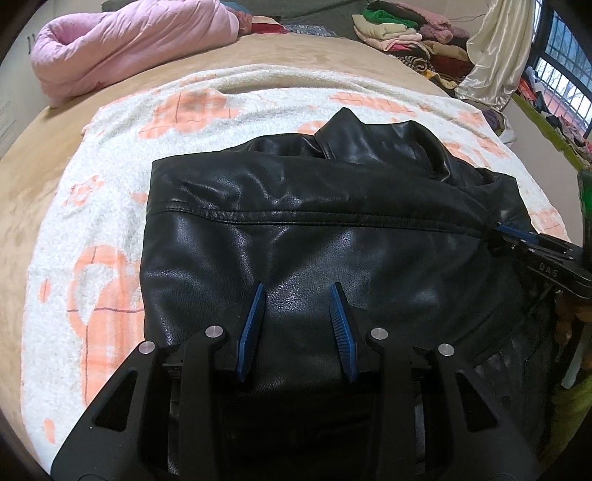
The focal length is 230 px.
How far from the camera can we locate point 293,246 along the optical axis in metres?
0.13

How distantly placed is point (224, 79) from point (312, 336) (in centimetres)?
38.0

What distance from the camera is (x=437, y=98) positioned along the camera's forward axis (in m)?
0.50

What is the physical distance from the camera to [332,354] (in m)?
0.10

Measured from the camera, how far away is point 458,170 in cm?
21.1

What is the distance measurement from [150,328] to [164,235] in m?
0.06

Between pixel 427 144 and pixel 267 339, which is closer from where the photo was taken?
pixel 267 339

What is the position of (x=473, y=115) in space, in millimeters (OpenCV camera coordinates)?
(574, -387, 486)

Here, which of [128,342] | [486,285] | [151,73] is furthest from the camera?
[151,73]

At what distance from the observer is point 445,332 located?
11.2cm

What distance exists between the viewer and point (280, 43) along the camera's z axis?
2.410ft

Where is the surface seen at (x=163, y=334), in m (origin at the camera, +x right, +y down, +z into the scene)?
(-0.065, 0.049, 0.091)

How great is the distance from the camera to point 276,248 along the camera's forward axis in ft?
0.42

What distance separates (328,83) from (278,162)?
0.33m

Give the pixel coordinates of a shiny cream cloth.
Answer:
(495, 56)

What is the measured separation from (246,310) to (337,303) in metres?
0.04

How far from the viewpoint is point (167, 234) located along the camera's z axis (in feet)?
0.40

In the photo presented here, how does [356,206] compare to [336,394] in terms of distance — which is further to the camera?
[356,206]

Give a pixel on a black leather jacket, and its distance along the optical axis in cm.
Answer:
[333, 241], 13.4 cm
